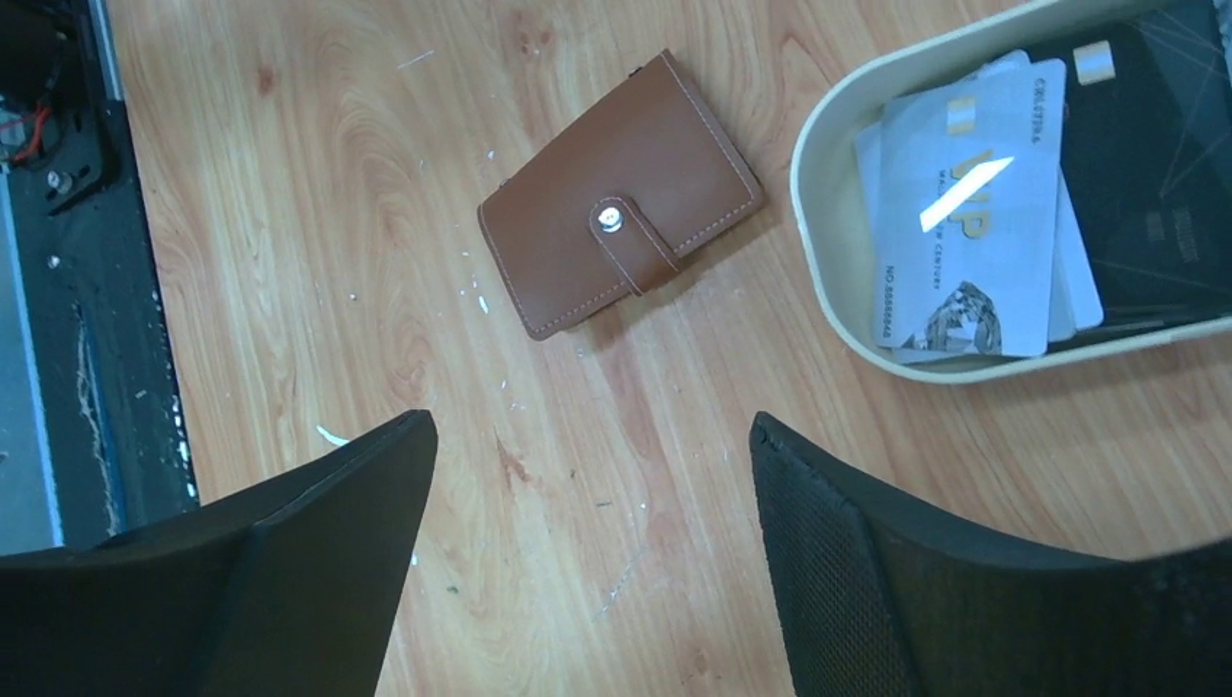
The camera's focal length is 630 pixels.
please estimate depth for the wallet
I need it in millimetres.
242 mm
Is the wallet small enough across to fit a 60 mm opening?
No
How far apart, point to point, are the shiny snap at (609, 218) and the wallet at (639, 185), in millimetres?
18 mm
